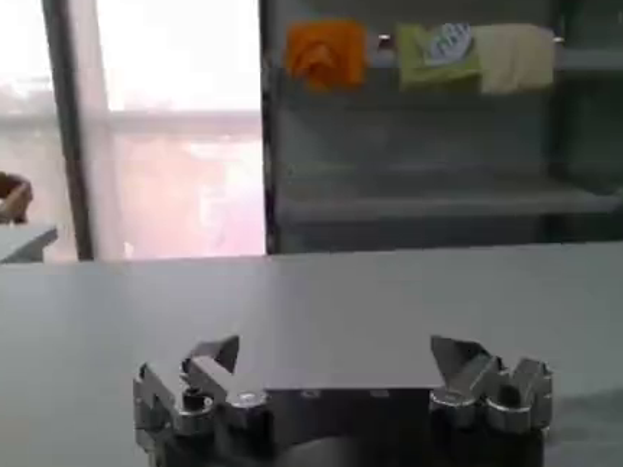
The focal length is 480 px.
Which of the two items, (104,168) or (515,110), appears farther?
(104,168)

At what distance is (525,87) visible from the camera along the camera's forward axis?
1146 mm

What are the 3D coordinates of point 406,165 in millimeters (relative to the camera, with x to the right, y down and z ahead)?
(311, -223, 1561)

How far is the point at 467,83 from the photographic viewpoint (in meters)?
1.13

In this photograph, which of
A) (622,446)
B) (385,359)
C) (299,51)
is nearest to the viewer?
(622,446)

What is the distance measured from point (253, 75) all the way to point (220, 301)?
4.213 ft

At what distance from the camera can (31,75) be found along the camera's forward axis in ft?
5.39

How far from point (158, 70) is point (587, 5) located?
1.35 meters

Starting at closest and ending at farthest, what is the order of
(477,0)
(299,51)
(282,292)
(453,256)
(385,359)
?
(385,359)
(282,292)
(453,256)
(299,51)
(477,0)

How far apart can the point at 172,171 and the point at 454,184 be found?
0.98 metres

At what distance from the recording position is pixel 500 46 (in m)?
1.12

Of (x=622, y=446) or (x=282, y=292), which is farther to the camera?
(x=282, y=292)

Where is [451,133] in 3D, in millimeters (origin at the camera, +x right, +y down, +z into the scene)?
(452, -323, 1540)

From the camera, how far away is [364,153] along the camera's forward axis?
1535 mm

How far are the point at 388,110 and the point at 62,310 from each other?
4.020ft

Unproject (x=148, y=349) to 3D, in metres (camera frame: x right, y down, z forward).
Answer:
(-0.141, 0.099, 0.410)

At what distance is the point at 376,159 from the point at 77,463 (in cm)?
136.3

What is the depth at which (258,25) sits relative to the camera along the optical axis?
1575 millimetres

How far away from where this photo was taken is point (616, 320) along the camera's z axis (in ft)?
1.49

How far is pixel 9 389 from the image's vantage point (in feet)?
1.16

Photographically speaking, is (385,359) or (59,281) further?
(59,281)

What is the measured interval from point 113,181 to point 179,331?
145.2cm

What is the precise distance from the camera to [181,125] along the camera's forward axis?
1.68m
